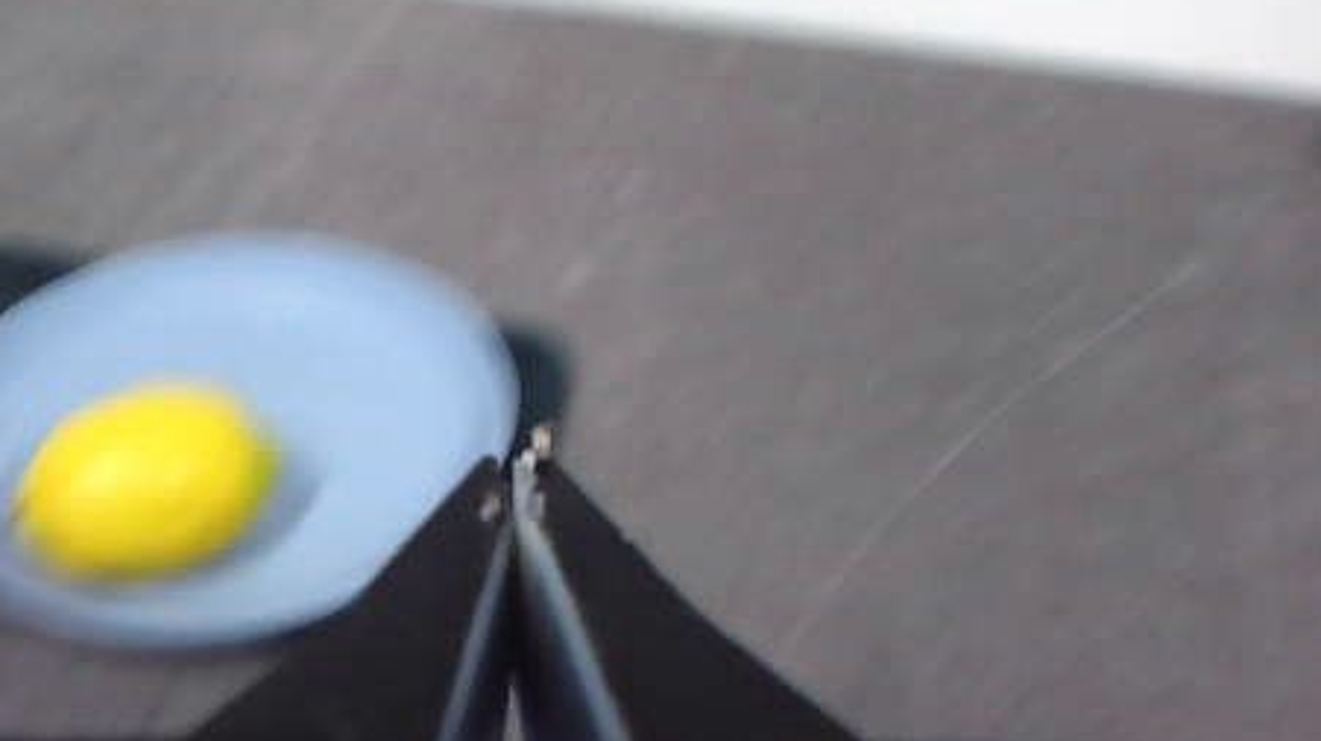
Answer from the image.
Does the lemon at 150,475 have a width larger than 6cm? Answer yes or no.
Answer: Yes.
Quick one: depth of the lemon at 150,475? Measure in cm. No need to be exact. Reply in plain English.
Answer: From where the picture was taken, the lemon at 150,475 is about 40cm away.
